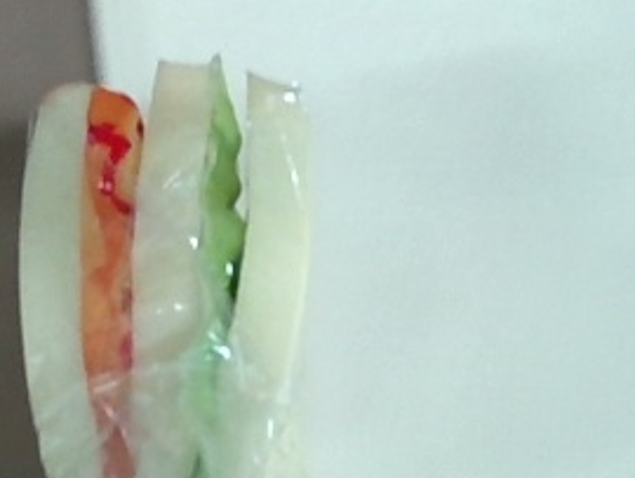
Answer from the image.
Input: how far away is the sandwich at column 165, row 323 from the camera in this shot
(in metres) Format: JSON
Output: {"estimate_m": 0.134}
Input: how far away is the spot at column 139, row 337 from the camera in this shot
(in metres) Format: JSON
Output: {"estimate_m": 0.134}
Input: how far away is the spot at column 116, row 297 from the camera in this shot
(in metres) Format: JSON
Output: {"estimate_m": 0.137}
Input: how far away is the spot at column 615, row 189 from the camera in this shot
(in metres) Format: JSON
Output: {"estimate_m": 0.315}
